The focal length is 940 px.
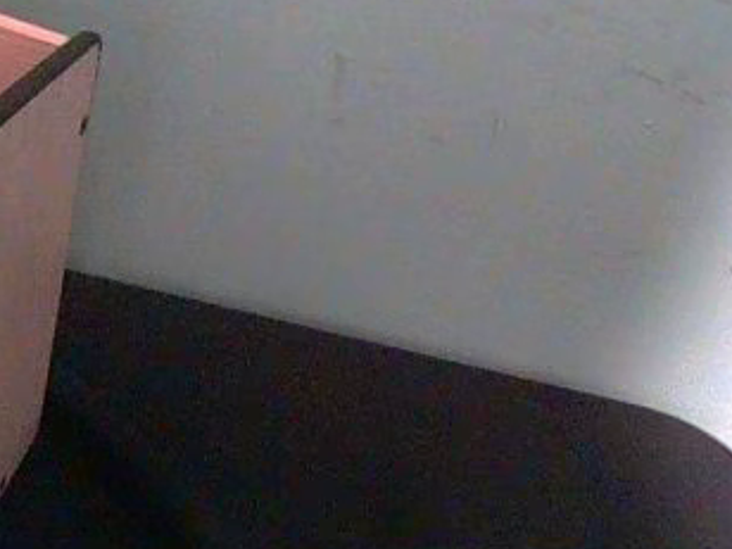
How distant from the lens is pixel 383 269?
0.397 metres

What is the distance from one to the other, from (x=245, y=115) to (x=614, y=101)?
5.52 inches

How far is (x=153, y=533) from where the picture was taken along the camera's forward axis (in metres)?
0.283

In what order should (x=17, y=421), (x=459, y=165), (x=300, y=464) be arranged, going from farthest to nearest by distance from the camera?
(x=459, y=165)
(x=300, y=464)
(x=17, y=421)

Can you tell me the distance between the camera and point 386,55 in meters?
0.347

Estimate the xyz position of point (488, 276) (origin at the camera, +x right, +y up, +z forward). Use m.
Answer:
(0.052, -0.001, 0.400)

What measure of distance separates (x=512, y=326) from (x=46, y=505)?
216mm

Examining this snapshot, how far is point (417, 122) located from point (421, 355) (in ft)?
0.348

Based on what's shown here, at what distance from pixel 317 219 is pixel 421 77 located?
7.3 cm

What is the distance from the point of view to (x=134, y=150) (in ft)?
1.200

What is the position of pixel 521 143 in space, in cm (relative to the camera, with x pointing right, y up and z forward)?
(6.1, 5.1, 36.7)

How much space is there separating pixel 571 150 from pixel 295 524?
0.179 metres

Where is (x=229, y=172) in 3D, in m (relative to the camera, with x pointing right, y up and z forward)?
(-0.054, 0.040, 0.371)

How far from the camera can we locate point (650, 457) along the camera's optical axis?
1.312 ft

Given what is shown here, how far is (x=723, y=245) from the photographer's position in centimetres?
39.5

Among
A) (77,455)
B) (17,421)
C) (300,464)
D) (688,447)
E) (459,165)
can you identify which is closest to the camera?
(17,421)

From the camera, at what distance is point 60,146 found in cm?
22.9

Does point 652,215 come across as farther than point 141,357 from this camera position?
Yes

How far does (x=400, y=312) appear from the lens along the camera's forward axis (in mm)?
409

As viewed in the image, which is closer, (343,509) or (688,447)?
(343,509)

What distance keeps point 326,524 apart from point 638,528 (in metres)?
0.129

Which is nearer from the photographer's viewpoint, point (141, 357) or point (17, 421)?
point (17, 421)

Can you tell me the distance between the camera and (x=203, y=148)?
366mm
